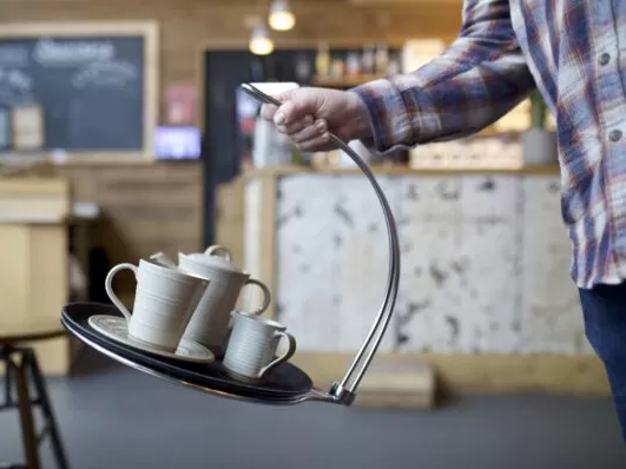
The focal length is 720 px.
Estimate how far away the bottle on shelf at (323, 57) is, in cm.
619.5
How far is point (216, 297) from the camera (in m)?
0.82
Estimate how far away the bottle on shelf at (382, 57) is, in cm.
612.1
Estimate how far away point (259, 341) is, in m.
0.75
